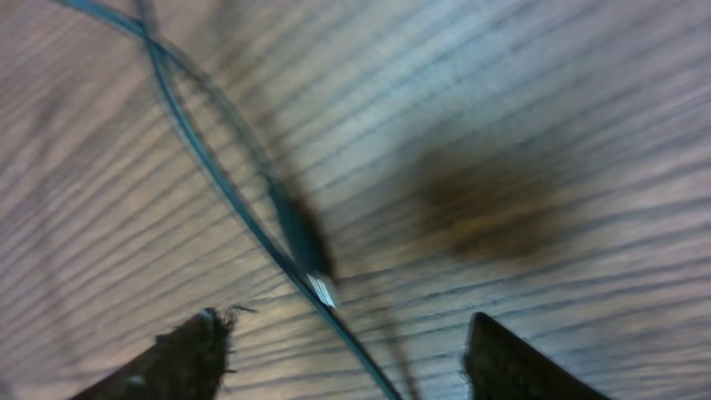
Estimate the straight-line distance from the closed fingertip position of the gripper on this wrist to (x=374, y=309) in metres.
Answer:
0.04

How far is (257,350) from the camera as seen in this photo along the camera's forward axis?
153 millimetres

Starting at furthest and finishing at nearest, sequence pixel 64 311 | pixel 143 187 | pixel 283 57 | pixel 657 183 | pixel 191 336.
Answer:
pixel 64 311
pixel 143 187
pixel 283 57
pixel 657 183
pixel 191 336

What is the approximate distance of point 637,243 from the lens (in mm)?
109

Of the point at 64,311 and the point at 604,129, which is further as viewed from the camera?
the point at 64,311

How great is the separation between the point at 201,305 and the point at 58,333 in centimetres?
9.4

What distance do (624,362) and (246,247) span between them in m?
0.14

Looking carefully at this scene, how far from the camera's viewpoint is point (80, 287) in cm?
17.7

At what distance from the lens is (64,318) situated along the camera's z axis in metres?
0.18

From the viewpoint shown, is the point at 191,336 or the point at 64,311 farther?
the point at 64,311

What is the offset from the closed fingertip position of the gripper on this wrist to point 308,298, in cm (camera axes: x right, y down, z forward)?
(-1.7, 0.5, 4.8)

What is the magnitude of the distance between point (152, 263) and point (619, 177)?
183 mm

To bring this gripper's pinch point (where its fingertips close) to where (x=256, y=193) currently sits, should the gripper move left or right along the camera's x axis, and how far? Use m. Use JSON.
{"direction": "left", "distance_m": 0.038}

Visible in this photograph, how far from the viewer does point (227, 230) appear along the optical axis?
0.15 meters

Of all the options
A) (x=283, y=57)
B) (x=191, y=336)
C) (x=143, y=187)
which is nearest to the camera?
(x=191, y=336)

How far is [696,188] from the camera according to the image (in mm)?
103

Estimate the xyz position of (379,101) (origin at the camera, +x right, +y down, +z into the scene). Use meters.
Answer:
(0.009, -0.033, 0.125)

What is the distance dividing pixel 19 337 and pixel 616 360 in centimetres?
27.9

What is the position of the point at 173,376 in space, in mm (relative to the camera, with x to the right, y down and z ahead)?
(-33, 33, 66)

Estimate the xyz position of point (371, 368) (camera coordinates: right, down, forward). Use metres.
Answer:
(0.007, 0.066, 0.139)

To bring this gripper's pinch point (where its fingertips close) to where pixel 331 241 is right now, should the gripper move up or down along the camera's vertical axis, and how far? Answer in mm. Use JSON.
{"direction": "up", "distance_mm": 18}

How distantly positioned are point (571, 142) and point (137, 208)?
0.17 m

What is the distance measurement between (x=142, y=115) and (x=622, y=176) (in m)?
0.18

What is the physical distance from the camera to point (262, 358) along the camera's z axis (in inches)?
6.00

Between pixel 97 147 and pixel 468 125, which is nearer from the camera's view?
pixel 468 125

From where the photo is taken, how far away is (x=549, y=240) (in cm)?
11.6

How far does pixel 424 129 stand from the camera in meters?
0.12
